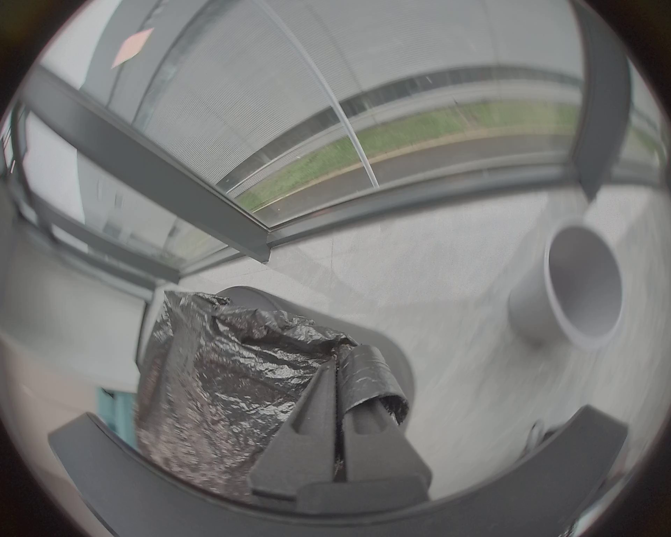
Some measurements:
point column 347, row 306 z-depth:
58.5 centimetres
line length point column 215, row 233 to point column 310, row 176:
40.4 centimetres
less depth (point column 490, row 270 vs point column 215, row 233):
Point column 490, row 270
